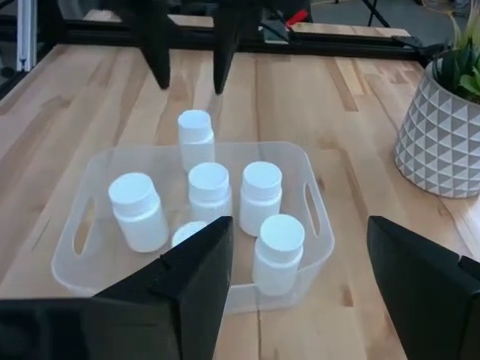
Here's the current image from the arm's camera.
- Tallying items from right to left across the image, does the small white pill bottle at <282, 233> get tallied before the cap at <133, 194>? Answer in JSON.
- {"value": "yes"}
- To centre the cap at <133, 194> in the shot, which way should the camera pan, left or right? Answer in JSON.
- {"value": "left"}
